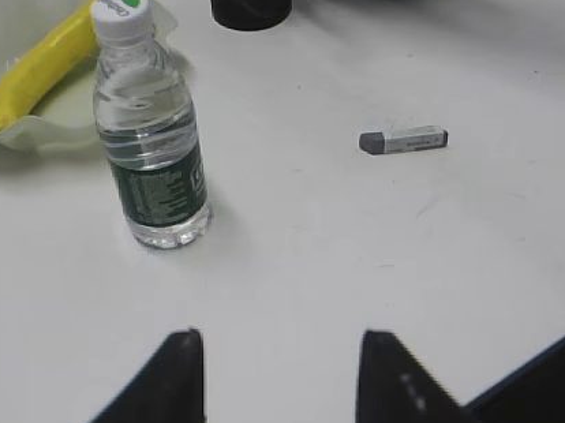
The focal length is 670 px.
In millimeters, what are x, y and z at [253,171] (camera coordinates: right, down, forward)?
(-22, -30, 500)

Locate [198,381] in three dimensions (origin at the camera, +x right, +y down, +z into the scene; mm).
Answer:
(-14, 27, 109)

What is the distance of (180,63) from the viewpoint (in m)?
0.593

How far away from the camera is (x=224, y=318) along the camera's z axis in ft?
1.359

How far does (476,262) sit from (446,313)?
0.046m

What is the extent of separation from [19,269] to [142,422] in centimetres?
39.2

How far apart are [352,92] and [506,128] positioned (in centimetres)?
12.5

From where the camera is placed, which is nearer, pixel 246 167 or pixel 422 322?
pixel 422 322

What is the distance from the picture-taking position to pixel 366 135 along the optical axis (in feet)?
1.672

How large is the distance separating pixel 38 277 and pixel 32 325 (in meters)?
0.037

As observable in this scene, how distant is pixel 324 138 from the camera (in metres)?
0.521

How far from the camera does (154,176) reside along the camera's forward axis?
400mm

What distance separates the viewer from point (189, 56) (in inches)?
23.59

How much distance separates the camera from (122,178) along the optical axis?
1.329 ft

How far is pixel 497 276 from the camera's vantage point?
0.431 metres

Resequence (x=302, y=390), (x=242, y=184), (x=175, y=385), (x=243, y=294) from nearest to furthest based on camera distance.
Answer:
1. (x=175, y=385)
2. (x=302, y=390)
3. (x=243, y=294)
4. (x=242, y=184)

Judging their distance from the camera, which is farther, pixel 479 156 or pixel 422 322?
pixel 479 156

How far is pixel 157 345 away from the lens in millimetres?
403

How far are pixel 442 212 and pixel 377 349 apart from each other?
371 mm

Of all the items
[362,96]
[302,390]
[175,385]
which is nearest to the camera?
[175,385]

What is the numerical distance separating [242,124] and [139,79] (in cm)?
18.2

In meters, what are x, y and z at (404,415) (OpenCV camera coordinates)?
(0.016, 0.027, 0.089)

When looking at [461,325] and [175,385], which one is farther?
[461,325]
